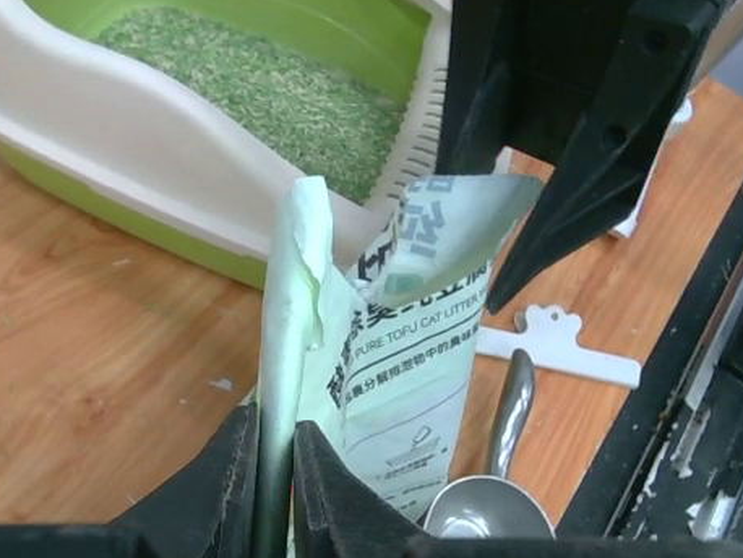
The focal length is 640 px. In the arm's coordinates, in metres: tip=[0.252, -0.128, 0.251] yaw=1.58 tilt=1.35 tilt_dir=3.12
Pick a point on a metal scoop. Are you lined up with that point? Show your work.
Metal scoop: pixel (479, 505)
Where the gripper would land if it went straight down: (274, 426)
Error right in the image: about 0.157 m
Error up in the image: about 0.043 m (measured in the arm's xy plane; from this camera angle, the point appears below the landing spot)
Image right, in the arm's axes = (cos(yaw), sin(yaw)) = (cos(1.58), sin(1.58)) = (-0.009, 1.000)
Image up, in the arm's axes = (-sin(yaw), cos(yaw)) = (-1.000, -0.009)
Move = error right * image right + error up * image up = 0.157 * (-0.009, 1.000) + 0.043 * (-1.000, -0.009) = (-0.044, 0.157) m
New position = tip + move = (0.252, -0.128) + (-0.044, 0.157) = (0.208, 0.029) m
Distance to move = sqrt((-0.044)^2 + 0.157^2) = 0.163 m
Lined up (within 0.02 m)? 0.163 >= 0.02, so no
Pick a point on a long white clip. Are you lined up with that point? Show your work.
Long white clip: pixel (547, 330)
Where the gripper would land if it went straight down: (274, 426)
Error right in the image: about 0.231 m
Error up in the image: about 0.177 m
Image right, in the arm's axes = (cos(yaw), sin(yaw)) = (cos(1.58), sin(1.58)) = (-0.009, 1.000)
Image up, in the arm's axes = (-sin(yaw), cos(yaw)) = (-1.000, -0.009)
Move = error right * image right + error up * image up = 0.231 * (-0.009, 1.000) + 0.177 * (-1.000, -0.009) = (-0.179, 0.229) m
New position = tip + move = (0.252, -0.128) + (-0.179, 0.229) = (0.073, 0.101) m
Distance to move = sqrt((-0.179)^2 + 0.229^2) = 0.291 m
Lined up (within 0.02 m)? 0.291 >= 0.02, so no
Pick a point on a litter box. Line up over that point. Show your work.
Litter box: pixel (103, 130)
Where the gripper would land if it went straight down: (274, 426)
Error right in the image: about -0.084 m
Error up in the image: about 0.212 m
Image right, in the arm's axes = (cos(yaw), sin(yaw)) = (cos(1.58), sin(1.58)) = (-0.009, 1.000)
Image up, in the arm's axes = (-sin(yaw), cos(yaw)) = (-1.000, -0.009)
Move = error right * image right + error up * image up = -0.084 * (-0.009, 1.000) + 0.212 * (-1.000, -0.009) = (-0.211, -0.086) m
New position = tip + move = (0.252, -0.128) + (-0.211, -0.086) = (0.041, -0.214) m
Distance to move = sqrt((-0.211)^2 + (-0.086)^2) = 0.228 m
Lined up before moving (within 0.02 m)? 0.228 >= 0.02, so no
